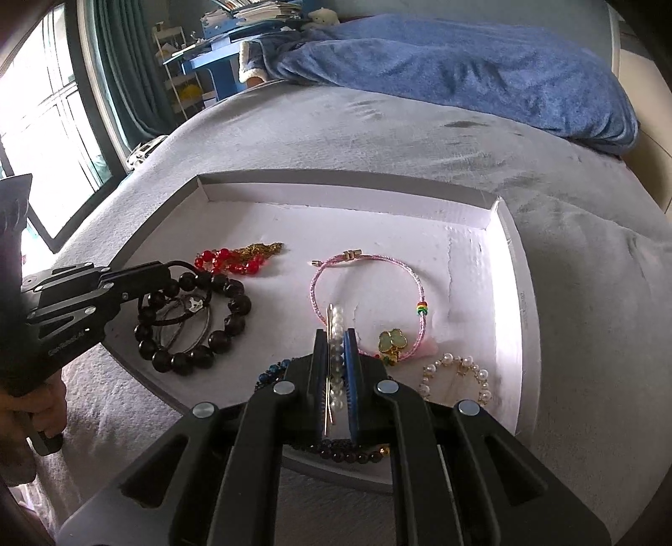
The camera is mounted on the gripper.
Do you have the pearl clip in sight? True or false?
true

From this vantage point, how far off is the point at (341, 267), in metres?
0.177 metres

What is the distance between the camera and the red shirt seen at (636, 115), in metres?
not in frame

